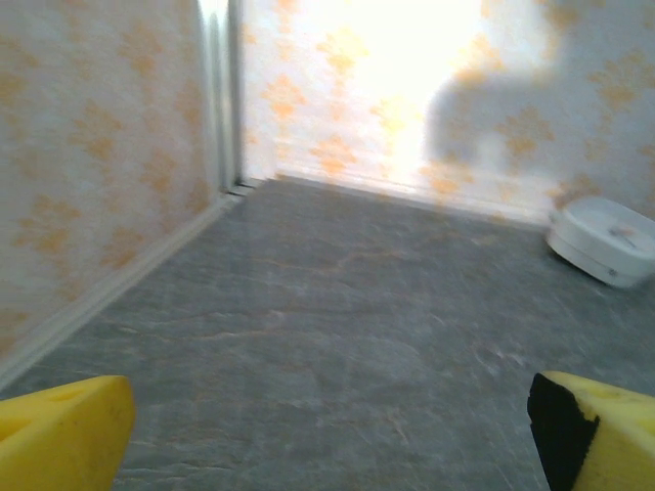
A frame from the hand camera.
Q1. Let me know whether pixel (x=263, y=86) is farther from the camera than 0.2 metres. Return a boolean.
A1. true

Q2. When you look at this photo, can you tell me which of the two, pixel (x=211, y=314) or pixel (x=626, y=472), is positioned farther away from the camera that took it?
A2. pixel (x=211, y=314)

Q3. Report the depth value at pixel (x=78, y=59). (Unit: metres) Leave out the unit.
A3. 0.324

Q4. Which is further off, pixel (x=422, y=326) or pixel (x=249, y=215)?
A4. pixel (x=249, y=215)

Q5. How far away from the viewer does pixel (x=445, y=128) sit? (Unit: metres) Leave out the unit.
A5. 0.460

